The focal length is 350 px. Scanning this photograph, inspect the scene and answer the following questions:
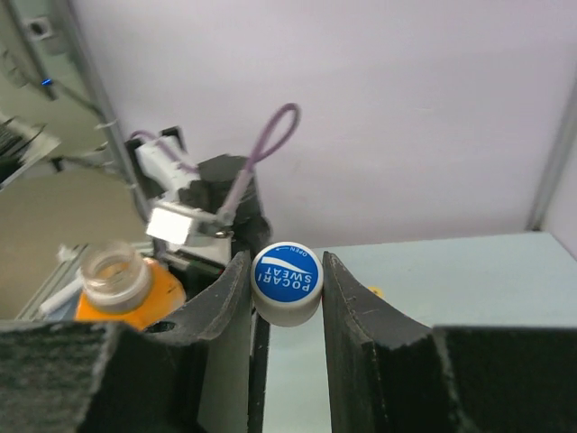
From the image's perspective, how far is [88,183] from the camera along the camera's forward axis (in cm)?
98.8

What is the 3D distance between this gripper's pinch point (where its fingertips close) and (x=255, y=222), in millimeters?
246

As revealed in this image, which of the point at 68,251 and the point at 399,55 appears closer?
the point at 399,55

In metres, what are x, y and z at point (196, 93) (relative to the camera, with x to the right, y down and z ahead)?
(-0.208, -0.273, 0.765)

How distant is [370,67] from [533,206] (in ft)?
1.88

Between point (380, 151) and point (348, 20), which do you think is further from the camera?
point (380, 151)

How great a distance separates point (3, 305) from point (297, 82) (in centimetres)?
147.2

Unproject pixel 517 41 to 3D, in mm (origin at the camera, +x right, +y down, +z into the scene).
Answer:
(444, -349, 690)

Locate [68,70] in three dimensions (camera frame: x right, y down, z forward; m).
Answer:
(-0.464, -0.306, 0.721)

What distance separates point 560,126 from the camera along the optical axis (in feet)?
2.57

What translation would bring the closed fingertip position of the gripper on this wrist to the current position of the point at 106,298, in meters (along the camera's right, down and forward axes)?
(-0.092, 0.023, 0.026)

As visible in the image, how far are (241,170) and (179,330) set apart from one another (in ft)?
0.94

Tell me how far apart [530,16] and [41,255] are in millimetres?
1513

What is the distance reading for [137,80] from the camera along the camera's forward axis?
2.471ft

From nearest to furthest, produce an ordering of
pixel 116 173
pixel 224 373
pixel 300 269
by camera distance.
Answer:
pixel 224 373, pixel 300 269, pixel 116 173

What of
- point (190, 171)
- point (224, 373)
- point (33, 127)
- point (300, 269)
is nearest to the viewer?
point (224, 373)

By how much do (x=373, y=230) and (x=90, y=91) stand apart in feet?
2.47

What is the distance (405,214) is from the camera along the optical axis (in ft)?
3.07

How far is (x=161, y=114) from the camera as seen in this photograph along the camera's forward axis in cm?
79.5

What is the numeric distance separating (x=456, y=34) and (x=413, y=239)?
20.24 inches

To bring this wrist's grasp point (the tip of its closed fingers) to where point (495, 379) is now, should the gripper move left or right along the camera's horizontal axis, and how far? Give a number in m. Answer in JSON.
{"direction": "right", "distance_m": 0.019}

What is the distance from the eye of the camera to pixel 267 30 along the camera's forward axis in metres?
0.69

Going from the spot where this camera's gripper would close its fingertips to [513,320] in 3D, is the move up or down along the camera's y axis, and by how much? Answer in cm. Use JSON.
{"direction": "down", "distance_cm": 18.0}

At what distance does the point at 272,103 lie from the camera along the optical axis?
30.50 inches

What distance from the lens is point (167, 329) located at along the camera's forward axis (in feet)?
0.23

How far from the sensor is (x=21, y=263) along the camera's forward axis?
1.24 meters

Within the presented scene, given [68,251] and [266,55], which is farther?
[68,251]
